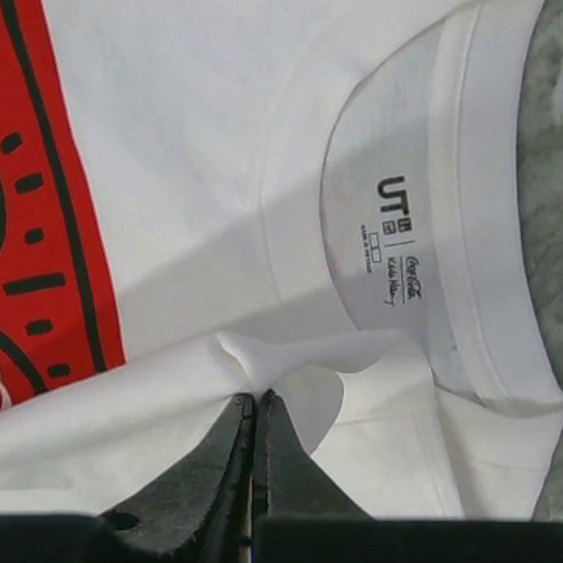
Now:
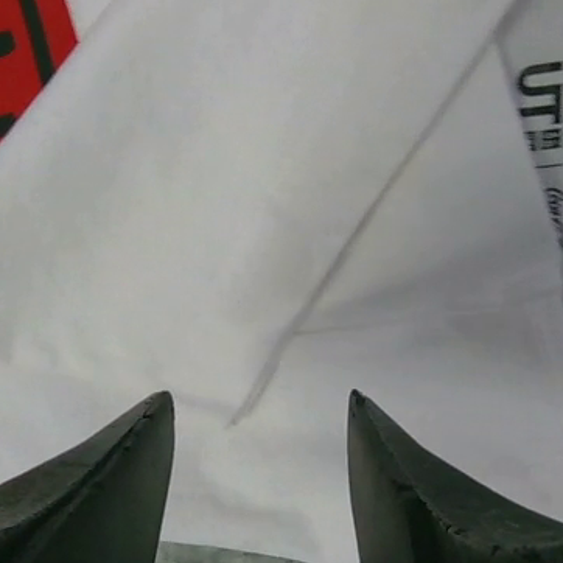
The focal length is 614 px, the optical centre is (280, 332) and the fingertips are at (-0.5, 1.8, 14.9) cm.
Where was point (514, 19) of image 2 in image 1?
[370, 152]
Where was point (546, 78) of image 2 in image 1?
[395, 186]
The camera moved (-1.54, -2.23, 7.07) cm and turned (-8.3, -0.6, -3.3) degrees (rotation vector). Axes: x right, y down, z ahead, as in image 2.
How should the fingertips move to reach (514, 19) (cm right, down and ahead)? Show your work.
Same point in image 1: (370, 152)
Lens distortion: small
Without the rotation = (370, 152) rotated by (8.3, 0.6, 3.3) degrees = (395, 56)
Parallax in x = 395 - 514 = -119 px
Pixels from centre = 395 - 280 = 115 px
Depth = (focal length · move right - pixels from centre · move ahead) / parallax = (614 · (-1.54) - 115 · 7.07) / (-119) = (-945.56 - 813.05) / (-119) = -1758.61 / (-119) = 14.8 cm
Right of the camera = (x - centre x) · depth / focal length = (514 - 280) · 14.8 / 614 = 5.6 cm
Down from the camera = (y - centre y) · depth / focal length = (19 - 332) · 14.8 / 614 = -7.5 cm
From the fingertips = (right, down, depth) - fingertips = (5.6, -7.5, 14.8) - (-0.5, 1.8, 14.9) = (6.1, -9.3, -0.1) cm
Between the fingers? no
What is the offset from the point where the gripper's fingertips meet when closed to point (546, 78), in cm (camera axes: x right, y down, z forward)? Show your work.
Same point in image 1: (395, 186)
Lens distortion: small
Without the rotation = (395, 186) rotated by (8.3, 0.6, 3.3) degrees = (418, 95)
Parallax in x = 418 - 546 = -128 px
Pixels from centre = 418 - 280 = 138 px
Depth = (focal length · move right - pixels from centre · move ahead) / parallax = (614 · (-1.54) - 138 · 7.07) / (-128) = (-945.56 - 975.66) / (-128) = -1921.22 / (-128) = 15.0 cm
Right of the camera = (x - centre x) · depth / focal length = (546 - 280) · 15.0 / 614 = 6.5 cm
Down from the camera = (y - centre y) · depth / focal length = (78 - 332) · 15.0 / 614 = -6.2 cm
From the fingertips = (right, down, depth) - fingertips = (6.5, -6.2, 15.0) - (-0.5, 1.8, 14.9) = (7.0, -8.0, 0.1) cm
Between the fingers? no
